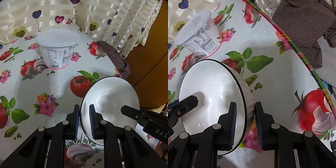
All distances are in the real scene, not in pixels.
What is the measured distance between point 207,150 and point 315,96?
147 millimetres

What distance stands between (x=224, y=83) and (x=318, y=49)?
0.39 metres

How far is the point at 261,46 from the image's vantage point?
0.21m

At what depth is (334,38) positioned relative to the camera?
0.31 m

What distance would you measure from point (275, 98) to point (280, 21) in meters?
0.39

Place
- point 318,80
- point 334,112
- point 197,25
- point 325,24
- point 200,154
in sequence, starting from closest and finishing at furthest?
1. point 200,154
2. point 334,112
3. point 318,80
4. point 197,25
5. point 325,24

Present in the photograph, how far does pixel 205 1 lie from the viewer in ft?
1.09

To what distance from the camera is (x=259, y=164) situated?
13.1 centimetres

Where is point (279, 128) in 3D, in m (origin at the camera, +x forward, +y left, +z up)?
(0.078, -0.021, -0.034)

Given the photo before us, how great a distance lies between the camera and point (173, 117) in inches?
4.10

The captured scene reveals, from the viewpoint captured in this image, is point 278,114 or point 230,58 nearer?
point 278,114

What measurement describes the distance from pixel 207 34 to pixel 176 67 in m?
0.21

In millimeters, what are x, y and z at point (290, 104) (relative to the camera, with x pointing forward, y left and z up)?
(152, -57, -31)

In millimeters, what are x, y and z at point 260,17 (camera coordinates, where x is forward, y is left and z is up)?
(204, -21, 142)

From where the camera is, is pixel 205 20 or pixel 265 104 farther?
pixel 205 20

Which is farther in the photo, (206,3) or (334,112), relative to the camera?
(206,3)

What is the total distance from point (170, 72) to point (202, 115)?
29.7cm

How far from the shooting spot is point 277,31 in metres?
0.18

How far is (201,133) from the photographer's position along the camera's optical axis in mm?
68

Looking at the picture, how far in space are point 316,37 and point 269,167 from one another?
419mm

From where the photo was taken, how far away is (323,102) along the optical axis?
0.13 m

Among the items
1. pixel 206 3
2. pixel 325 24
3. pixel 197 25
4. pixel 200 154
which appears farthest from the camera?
pixel 206 3

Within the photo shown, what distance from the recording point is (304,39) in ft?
1.17
